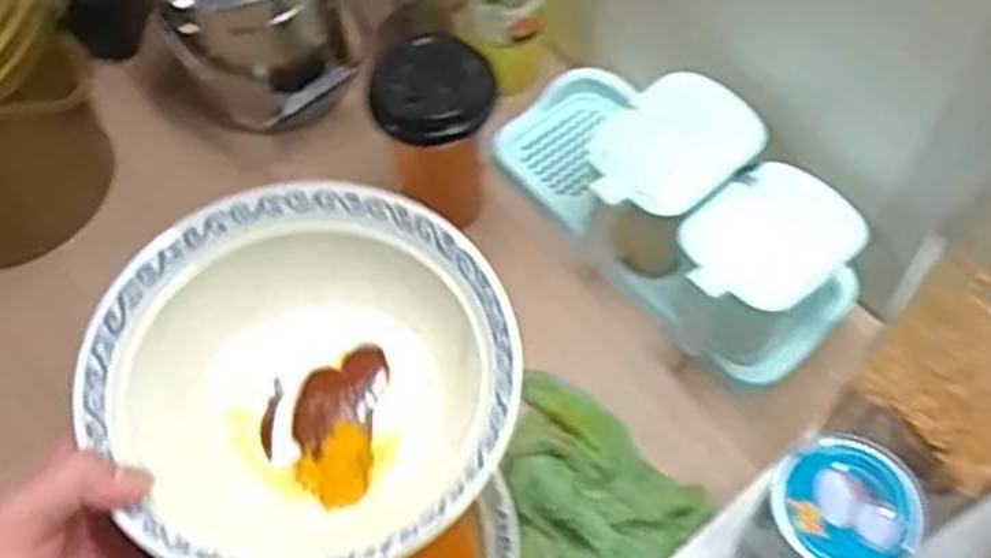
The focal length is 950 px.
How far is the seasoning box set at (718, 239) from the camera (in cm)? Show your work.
Edge pixels: (561, 75), (828, 335)
Real size ≈ 26.4 cm
Size in the image = √((828 − 561)² + (335 − 75)²) = 373 px
Depth = focal length × real size ÷ size in the image = 950 × 26.4 ÷ 373 = 67.2 cm
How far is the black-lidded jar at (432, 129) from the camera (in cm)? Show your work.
Edge pixels: (448, 33), (448, 220)
Real size ≈ 13.1 cm
Size in the image = 220 − 33 = 187 px
Depth = focal length × real size ÷ size in the image = 950 × 13.1 ÷ 187 = 66.6 cm
